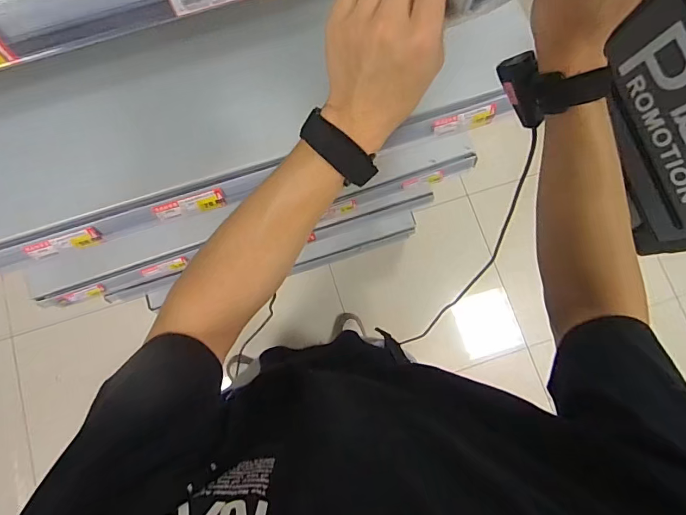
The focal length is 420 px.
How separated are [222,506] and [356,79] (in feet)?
0.947

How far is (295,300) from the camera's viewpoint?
1.605m

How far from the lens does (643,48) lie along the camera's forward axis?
4.386ft

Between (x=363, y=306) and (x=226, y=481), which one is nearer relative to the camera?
(x=226, y=481)

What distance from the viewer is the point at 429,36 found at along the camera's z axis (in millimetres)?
270

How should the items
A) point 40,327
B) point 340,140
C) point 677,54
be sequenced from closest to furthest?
point 340,140 < point 677,54 < point 40,327

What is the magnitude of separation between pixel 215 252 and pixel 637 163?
1.663 m

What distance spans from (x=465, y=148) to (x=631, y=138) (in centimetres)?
101.2

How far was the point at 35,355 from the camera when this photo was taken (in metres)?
1.651

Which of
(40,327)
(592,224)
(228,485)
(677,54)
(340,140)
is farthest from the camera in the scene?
(40,327)

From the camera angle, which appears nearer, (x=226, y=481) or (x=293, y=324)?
(x=226, y=481)

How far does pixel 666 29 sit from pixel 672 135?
31.9 centimetres

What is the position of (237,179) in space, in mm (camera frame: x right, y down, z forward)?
(-143, -105, 543)

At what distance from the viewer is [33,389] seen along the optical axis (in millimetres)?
1653

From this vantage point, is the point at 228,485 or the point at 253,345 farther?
the point at 253,345

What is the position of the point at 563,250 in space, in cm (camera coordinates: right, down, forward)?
(20.3, -0.9, 40.6)

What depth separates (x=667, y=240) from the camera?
1.503 metres

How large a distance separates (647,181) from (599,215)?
1.398 meters

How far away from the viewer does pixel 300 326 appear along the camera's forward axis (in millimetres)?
1616

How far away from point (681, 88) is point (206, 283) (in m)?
1.545

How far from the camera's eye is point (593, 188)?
0.384m

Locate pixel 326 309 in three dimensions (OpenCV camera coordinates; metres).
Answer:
(-0.073, 0.190, 1.609)

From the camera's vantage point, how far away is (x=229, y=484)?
0.268 metres
